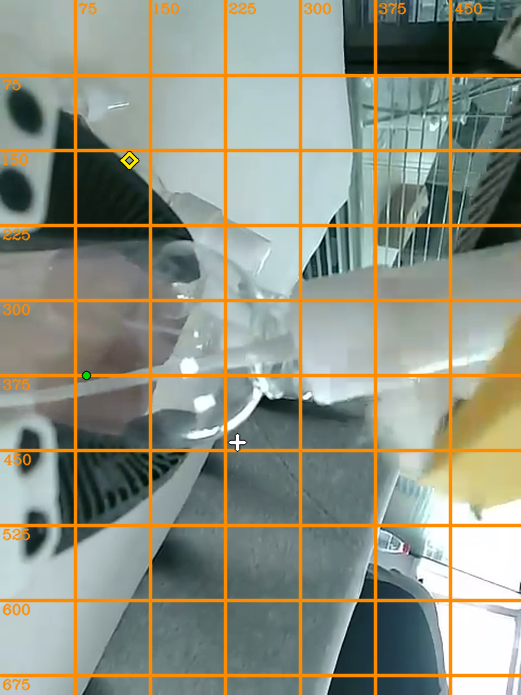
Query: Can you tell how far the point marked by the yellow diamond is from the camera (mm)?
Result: Around 318 millimeters
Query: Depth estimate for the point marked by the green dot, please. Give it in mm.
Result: Around 97 millimeters
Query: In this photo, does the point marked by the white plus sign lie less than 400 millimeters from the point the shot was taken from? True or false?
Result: False
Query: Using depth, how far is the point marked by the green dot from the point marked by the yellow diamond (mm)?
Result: Around 262 millimeters
